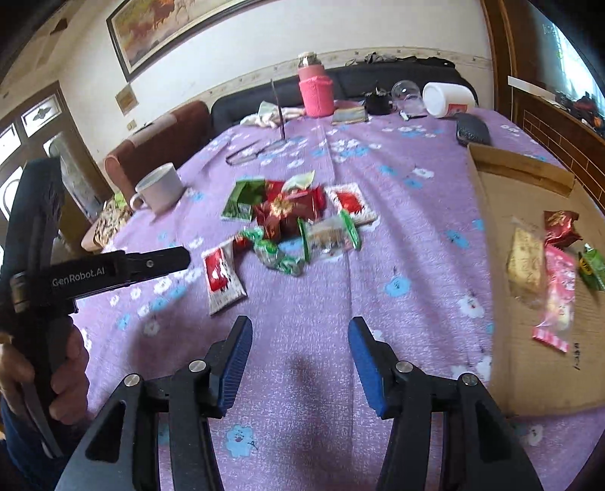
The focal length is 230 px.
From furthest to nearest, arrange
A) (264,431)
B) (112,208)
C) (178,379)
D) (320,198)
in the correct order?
(112,208) → (320,198) → (264,431) → (178,379)

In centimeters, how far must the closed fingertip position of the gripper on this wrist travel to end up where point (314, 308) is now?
4.0

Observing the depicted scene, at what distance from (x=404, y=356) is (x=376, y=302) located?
0.045 metres

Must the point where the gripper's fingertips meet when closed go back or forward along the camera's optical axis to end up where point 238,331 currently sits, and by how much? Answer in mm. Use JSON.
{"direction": "back", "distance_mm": 28}

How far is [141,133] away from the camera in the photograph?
3.382 ft

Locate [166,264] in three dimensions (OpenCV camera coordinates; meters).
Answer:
(-0.098, 0.002, 0.152)

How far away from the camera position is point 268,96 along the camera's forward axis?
1272 millimetres

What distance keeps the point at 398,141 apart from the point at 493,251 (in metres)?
0.266

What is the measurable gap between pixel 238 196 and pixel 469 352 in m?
0.274

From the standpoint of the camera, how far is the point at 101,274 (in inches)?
3.53

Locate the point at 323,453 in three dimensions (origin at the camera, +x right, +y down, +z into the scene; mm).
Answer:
(14, 109, 97)

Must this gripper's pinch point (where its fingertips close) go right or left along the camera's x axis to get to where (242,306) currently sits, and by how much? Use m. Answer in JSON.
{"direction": "left", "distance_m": 0.047}

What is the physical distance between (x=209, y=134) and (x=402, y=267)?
72.27 inches

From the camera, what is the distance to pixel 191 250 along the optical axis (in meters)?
0.260

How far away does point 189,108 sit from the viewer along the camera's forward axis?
1362mm

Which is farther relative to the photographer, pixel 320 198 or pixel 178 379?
pixel 320 198

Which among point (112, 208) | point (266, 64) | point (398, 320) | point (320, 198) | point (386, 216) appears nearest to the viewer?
point (398, 320)

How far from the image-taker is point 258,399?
130 mm

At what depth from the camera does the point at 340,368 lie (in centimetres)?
13.2

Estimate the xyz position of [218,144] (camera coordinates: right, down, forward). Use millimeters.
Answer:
(-221, -321, 556)

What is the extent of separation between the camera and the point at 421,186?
0.230 metres

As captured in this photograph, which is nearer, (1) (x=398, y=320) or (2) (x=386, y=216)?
(1) (x=398, y=320)

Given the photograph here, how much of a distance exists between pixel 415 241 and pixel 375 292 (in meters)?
0.063

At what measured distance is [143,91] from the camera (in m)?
1.393

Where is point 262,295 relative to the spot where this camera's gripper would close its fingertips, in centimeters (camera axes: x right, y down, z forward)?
(-3.1, -0.8, 5.9)

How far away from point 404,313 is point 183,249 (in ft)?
0.560
